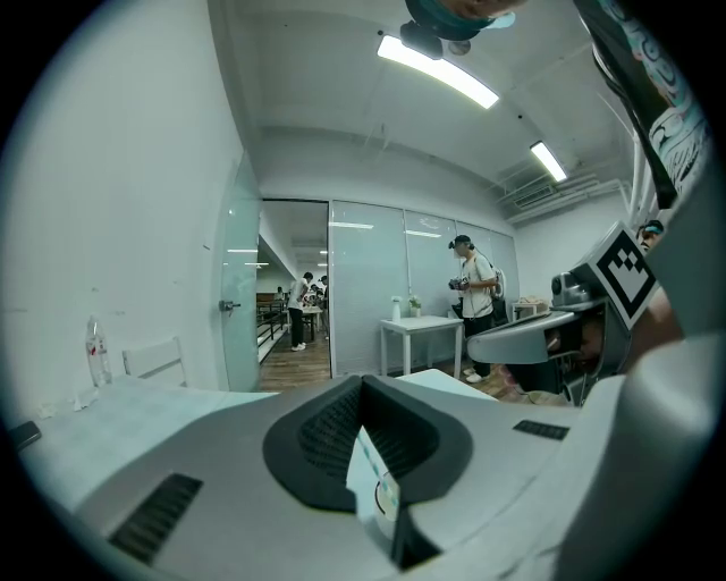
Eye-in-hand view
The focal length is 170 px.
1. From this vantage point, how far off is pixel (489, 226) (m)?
3.11
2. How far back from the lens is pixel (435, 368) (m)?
2.21
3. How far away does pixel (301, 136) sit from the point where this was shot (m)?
1.98
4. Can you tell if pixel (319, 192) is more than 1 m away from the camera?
yes
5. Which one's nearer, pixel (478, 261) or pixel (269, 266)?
pixel (478, 261)
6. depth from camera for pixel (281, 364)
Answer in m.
2.42
